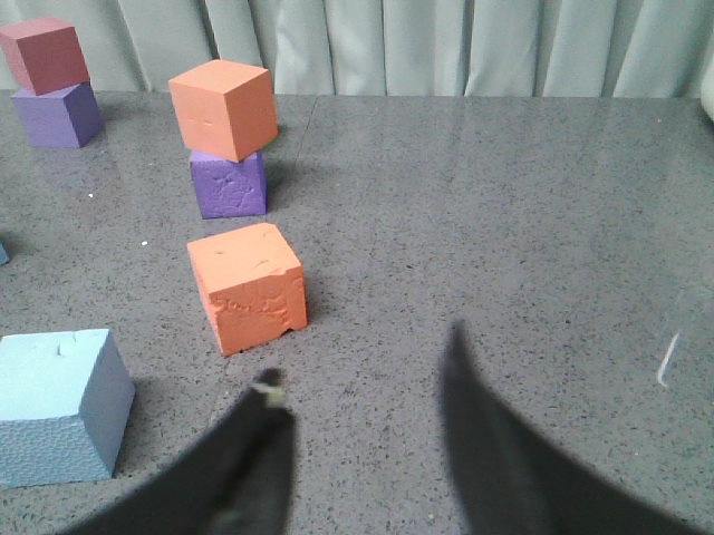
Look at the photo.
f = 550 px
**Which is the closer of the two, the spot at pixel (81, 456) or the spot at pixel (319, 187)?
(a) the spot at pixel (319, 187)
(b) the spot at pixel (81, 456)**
(b) the spot at pixel (81, 456)

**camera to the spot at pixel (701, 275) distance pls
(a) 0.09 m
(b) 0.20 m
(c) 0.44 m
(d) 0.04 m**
(c) 0.44 m

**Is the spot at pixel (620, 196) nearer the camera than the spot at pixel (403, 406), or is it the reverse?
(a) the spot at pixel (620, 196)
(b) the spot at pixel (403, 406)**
(b) the spot at pixel (403, 406)

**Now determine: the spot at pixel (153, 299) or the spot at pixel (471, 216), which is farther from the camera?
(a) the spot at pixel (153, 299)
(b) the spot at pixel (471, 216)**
(b) the spot at pixel (471, 216)

